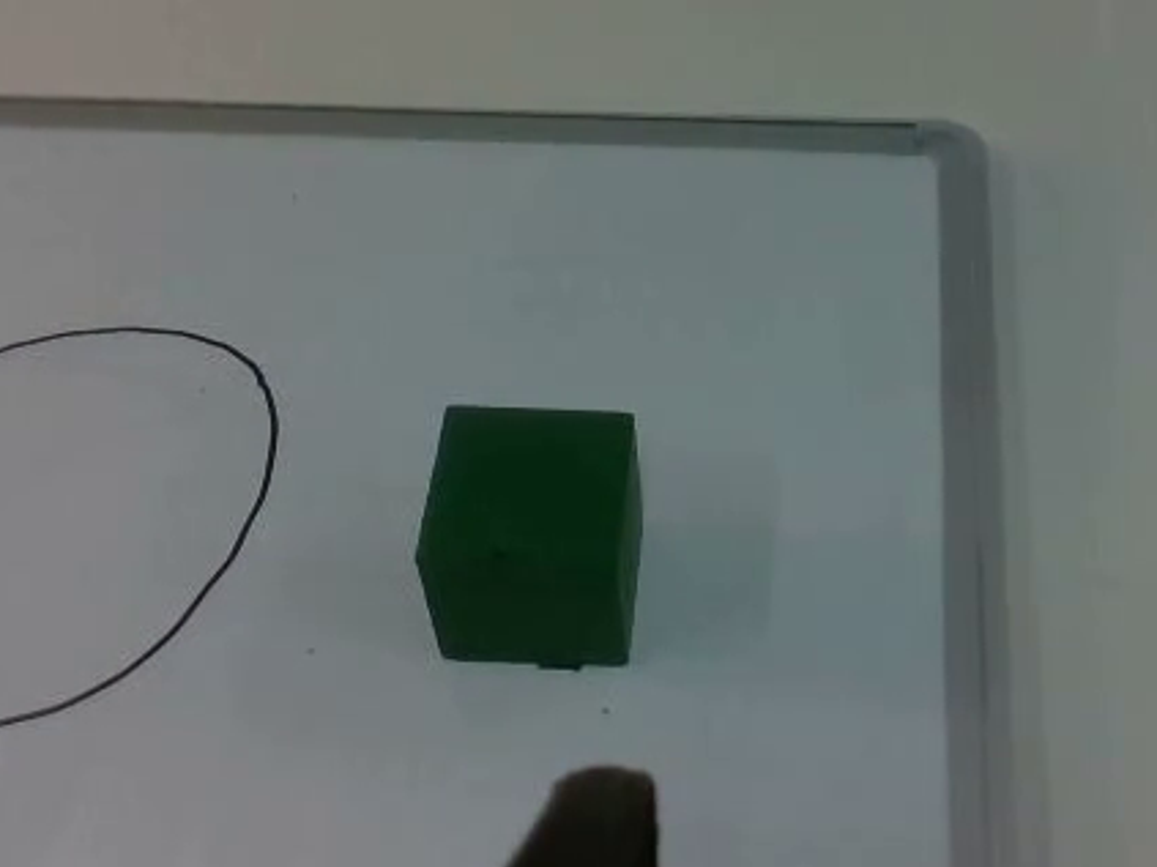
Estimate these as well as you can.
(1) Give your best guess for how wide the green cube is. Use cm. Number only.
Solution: 5.7
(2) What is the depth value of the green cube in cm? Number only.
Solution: 40.4
